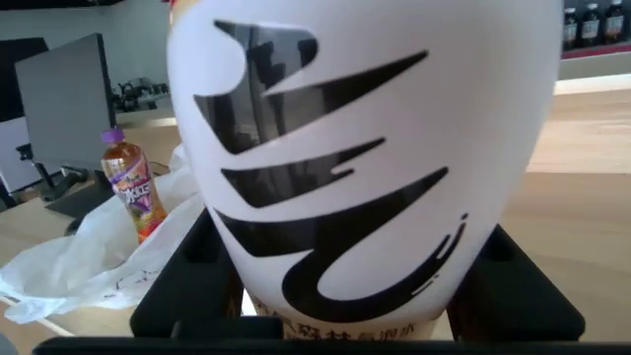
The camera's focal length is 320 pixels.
Would you say the point at (496, 246) or the point at (601, 168) is farther from the camera?
Answer:
point at (601, 168)
What's the distance from my viewpoint to the point at (303, 265) (cm)?
Answer:
7
Determine whether the point at (94, 282) is located at a distance greater than 20 centimetres from the camera.
Answer:
yep
distance the point at (556, 207) and the point at (214, 254)
(Unit: cm)
Answer:
52
Depth reading at the point at (214, 254) (cm)?
Answer:
9
Identify whichever of the point at (214, 209) and the point at (556, 207) lies farther from the camera.
Answer:
point at (556, 207)
